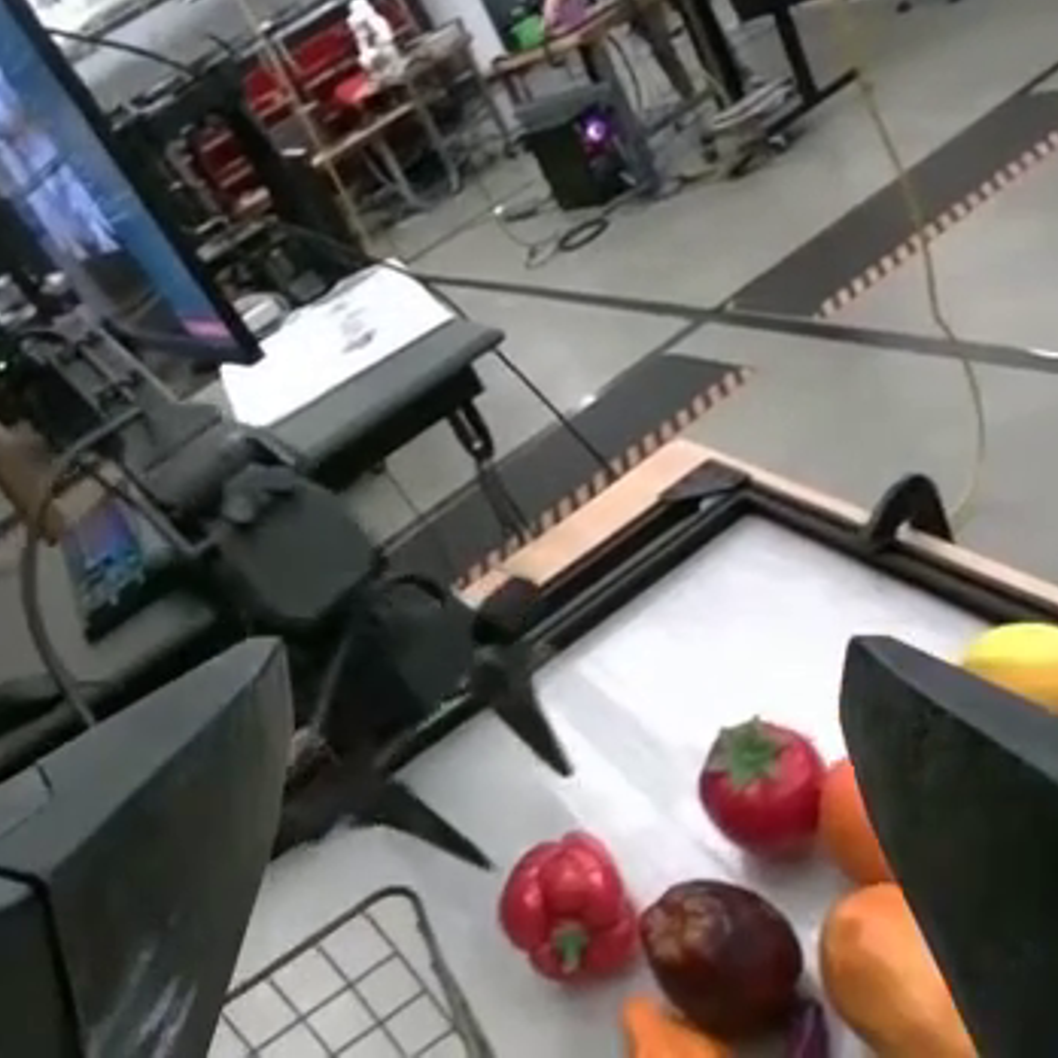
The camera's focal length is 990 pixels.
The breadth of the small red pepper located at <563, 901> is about 71mm.
